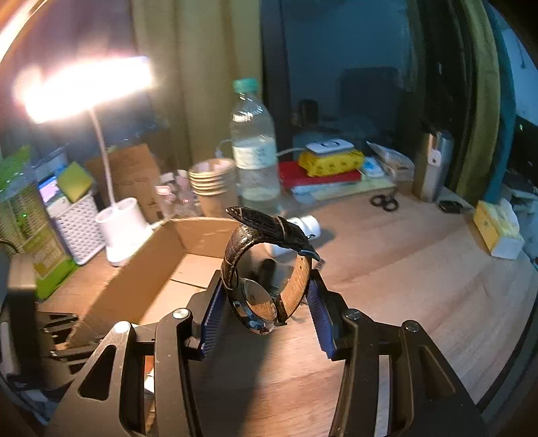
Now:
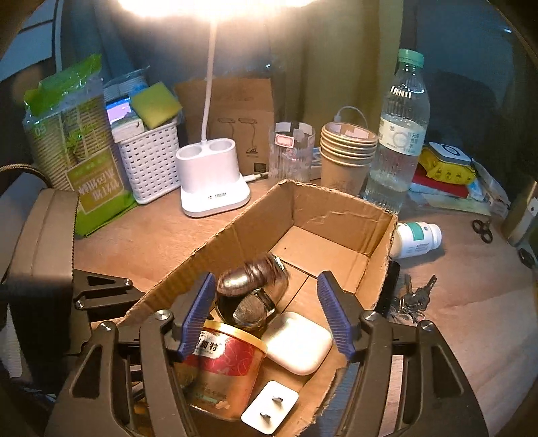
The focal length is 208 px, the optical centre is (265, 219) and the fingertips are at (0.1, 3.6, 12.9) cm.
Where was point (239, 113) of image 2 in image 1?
[134, 175]
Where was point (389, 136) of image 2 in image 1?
[240, 159]
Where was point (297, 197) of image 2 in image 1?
[179, 231]
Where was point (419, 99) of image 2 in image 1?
[257, 118]
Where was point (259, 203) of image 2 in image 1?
[146, 242]
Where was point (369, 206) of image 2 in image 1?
[228, 221]
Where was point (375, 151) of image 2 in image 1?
[234, 175]
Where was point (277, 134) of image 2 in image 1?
[157, 187]
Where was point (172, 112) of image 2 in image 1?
[86, 186]
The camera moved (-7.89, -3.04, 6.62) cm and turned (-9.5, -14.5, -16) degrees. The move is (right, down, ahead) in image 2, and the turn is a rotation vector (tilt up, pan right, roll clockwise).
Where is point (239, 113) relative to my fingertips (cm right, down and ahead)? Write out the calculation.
In image 1: (134, 175)
Lens distortion: too large to triangulate
Depth by eye ≈ 28.3 cm
Right of the camera ≈ -3.9 cm
Down from the camera ≈ -16.1 cm
From the fingertips = (right, down, depth) - fingertips = (-3.9, -16.1, 28.3) - (0.1, 3.6, 12.9) = (-4.0, -19.7, 15.4) cm
Would closing now pinch that exact spot? no
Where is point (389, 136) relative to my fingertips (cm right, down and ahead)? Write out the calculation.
In image 1: (240, 159)
Lens distortion: too large to triangulate
Depth by eye ≈ 19.6 cm
Right of the camera ≈ 14.4 cm
Down from the camera ≈ -9.7 cm
From the fingertips = (right, down, depth) - fingertips = (14.4, -9.7, 19.6) - (0.1, 3.6, 12.9) = (14.3, -13.3, 6.7) cm
Would closing now pinch that exact spot? no
